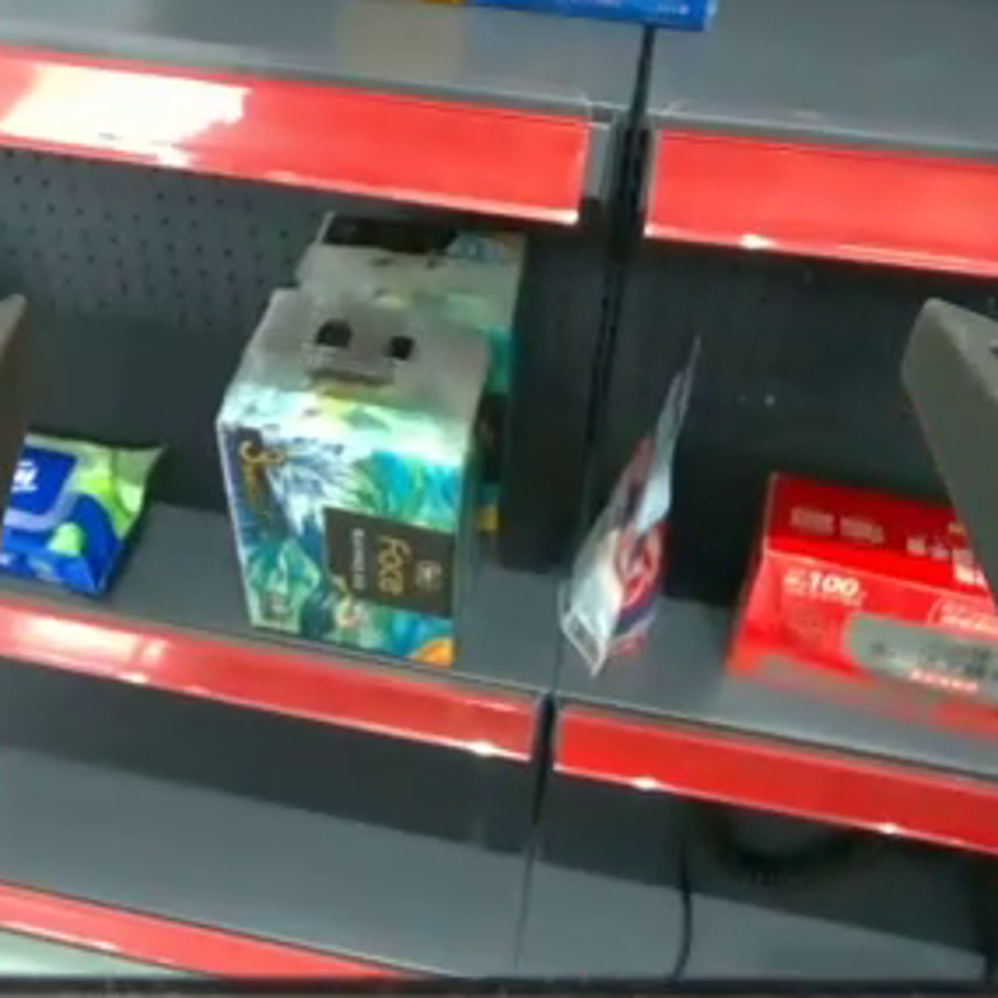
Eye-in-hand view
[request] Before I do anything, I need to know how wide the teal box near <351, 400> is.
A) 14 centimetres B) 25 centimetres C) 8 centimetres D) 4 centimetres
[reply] A
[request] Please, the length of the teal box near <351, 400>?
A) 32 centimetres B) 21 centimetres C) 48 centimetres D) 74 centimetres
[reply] B
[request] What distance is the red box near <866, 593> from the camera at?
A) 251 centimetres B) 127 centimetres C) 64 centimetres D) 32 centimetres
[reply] C
